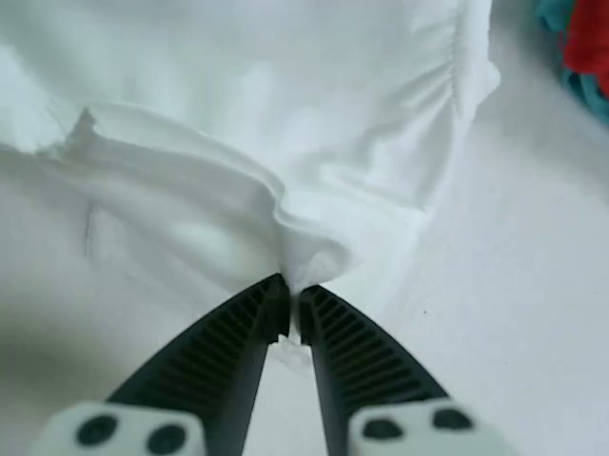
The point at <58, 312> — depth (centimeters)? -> 20.1
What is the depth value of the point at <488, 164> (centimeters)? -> 20.7
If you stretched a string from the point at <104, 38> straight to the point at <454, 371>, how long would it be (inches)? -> 9.0
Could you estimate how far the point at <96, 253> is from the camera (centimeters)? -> 19.8
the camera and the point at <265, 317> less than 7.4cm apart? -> No.
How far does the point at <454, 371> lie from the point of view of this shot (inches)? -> 8.9
